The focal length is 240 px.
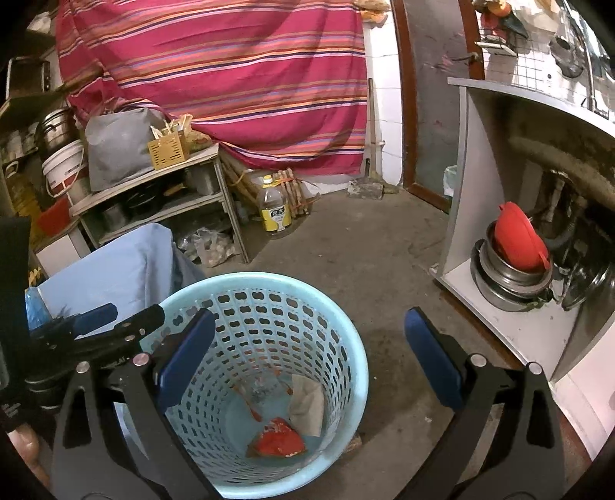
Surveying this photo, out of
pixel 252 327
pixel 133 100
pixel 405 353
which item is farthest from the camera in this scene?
pixel 133 100

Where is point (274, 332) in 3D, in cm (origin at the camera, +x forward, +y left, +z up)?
(32.2, 4.7, -12.4)

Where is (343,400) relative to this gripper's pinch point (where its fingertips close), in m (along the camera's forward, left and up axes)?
(0.072, -0.036, -0.121)

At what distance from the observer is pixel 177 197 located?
3.261 ft

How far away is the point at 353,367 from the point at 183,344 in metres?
0.152

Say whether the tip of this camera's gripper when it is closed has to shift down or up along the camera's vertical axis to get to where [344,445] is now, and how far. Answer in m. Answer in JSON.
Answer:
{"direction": "down", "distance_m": 0.103}

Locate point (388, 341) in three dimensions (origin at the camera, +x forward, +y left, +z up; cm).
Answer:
(71.4, -27.2, -32.1)

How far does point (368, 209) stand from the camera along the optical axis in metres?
1.439

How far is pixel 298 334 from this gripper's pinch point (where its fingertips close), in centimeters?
19.3

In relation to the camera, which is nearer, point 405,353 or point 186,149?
point 405,353

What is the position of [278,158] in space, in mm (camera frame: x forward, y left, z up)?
(1327, 169, 509)

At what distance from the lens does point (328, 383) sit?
0.281 m

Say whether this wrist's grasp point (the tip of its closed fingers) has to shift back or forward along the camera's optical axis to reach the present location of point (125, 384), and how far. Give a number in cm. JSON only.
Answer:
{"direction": "back", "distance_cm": 8.1}

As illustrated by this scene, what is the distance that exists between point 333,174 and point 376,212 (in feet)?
1.304

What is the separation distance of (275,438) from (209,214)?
3.721 feet

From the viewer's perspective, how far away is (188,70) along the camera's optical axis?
87.3 cm

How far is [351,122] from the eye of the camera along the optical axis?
1374 millimetres

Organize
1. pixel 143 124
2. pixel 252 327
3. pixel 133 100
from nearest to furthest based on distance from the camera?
pixel 252 327
pixel 143 124
pixel 133 100

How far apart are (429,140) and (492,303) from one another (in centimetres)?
106.5

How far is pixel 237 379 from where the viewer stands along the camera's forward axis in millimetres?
351

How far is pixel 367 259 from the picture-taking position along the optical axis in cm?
106.7

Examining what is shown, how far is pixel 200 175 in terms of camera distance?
36.60 inches

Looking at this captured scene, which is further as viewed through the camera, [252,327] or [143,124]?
[143,124]

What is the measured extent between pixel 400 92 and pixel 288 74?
0.723 metres

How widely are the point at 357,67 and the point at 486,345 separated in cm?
159.6

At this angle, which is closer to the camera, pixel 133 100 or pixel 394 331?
pixel 394 331

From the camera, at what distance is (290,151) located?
1341mm
